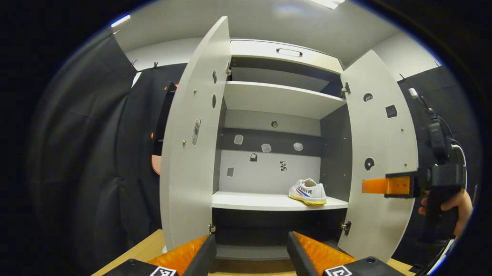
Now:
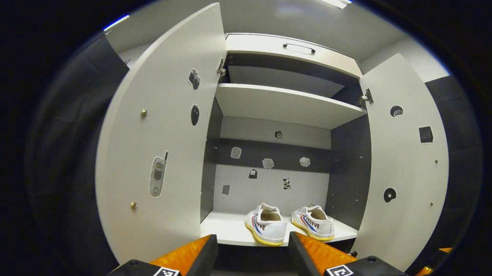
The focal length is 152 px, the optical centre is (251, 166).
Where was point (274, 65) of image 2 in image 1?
[270, 67]
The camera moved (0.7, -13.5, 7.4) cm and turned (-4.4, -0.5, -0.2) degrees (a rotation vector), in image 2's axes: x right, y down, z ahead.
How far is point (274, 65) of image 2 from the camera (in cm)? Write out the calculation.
In image 1: (270, 67)
Lens distortion: too large to triangulate
Estimated depth: about 43.0 cm
